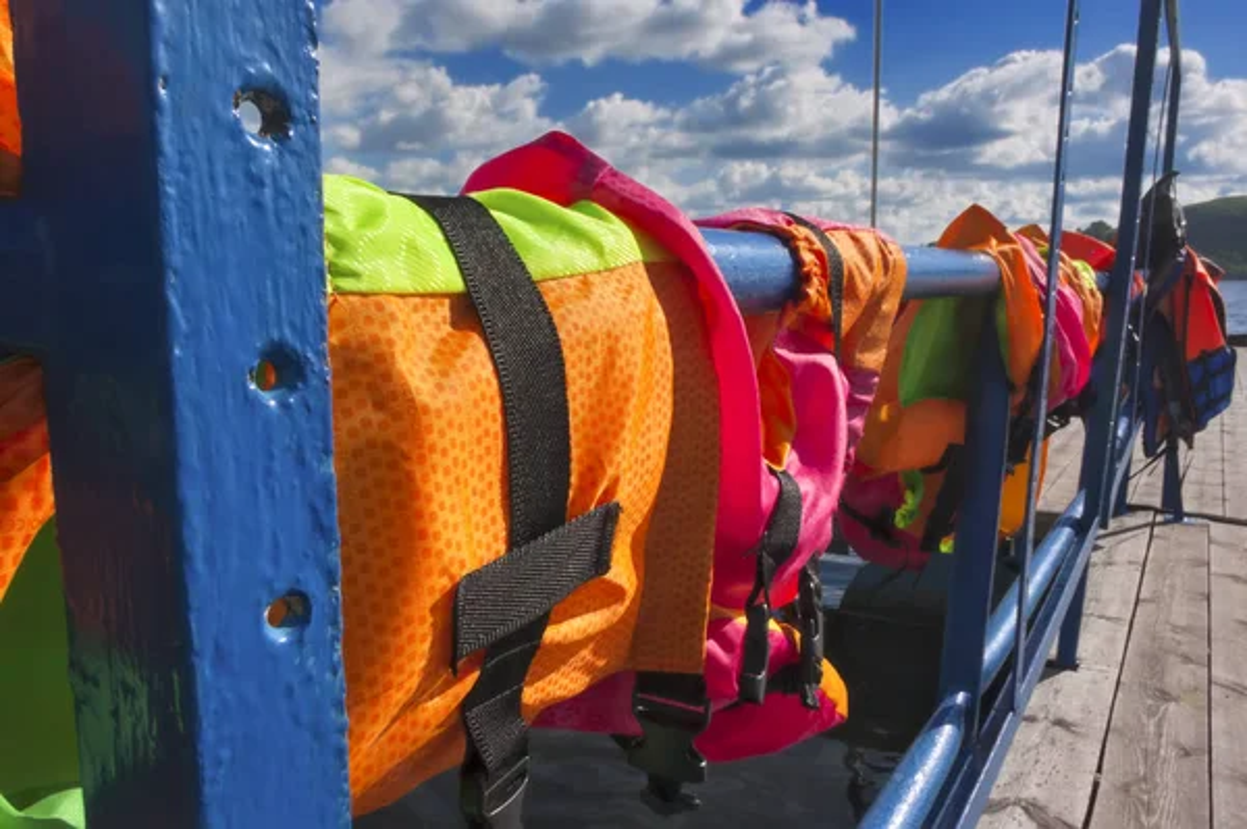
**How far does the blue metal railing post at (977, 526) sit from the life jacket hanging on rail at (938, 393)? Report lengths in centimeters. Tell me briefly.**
Estimated: 20.5 centimeters.

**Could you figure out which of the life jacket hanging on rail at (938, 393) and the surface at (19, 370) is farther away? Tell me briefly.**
The life jacket hanging on rail at (938, 393) is the farther one.

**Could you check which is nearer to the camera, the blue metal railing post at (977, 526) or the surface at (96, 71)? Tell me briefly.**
Going with the surface at (96, 71).

